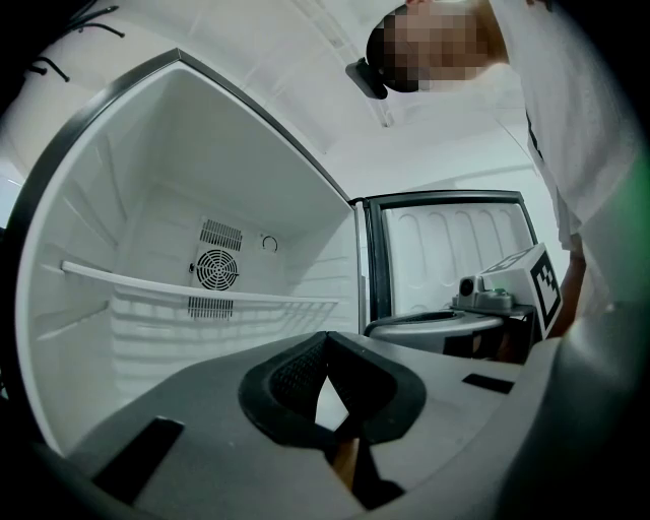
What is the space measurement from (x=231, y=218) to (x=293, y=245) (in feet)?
0.580

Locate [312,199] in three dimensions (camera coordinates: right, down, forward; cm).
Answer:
(-2.5, -12.2, 29.6)

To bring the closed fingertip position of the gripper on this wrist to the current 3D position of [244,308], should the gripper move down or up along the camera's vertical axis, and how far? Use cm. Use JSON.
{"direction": "down", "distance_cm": 5.6}

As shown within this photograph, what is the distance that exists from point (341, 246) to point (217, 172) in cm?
27.8

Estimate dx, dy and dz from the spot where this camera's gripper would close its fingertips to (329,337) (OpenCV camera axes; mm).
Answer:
(-5, -1, -14)

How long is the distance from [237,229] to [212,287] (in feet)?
0.466

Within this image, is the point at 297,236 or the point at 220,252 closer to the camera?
the point at 220,252

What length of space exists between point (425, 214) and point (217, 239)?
0.447 meters

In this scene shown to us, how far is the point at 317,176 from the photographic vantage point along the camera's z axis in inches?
9.33

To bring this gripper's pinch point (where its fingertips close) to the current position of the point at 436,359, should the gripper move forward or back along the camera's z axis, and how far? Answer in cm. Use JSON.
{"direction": "back", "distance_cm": 5.3}

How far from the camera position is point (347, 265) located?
0.325 metres

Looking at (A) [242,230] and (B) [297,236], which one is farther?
(B) [297,236]

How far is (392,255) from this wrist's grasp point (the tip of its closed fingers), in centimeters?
22.1

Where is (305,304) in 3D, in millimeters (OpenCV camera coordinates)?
(-47, 106, 356)

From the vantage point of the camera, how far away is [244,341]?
297 mm

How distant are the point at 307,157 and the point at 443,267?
31.7cm

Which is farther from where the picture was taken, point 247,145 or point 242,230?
point 242,230

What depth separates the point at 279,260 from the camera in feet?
1.368

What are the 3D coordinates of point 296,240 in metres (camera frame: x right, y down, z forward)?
(-0.081, -0.056, 0.425)

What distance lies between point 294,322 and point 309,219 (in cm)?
25.8

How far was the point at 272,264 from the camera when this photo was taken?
39.6cm

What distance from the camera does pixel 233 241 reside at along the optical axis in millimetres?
311

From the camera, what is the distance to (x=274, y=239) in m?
0.411

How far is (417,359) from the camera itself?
61 mm

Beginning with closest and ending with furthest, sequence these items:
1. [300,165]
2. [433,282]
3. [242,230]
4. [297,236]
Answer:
[300,165] < [433,282] < [242,230] < [297,236]

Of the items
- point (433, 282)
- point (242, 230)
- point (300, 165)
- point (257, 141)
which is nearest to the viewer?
point (257, 141)

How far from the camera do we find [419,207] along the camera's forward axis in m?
0.303
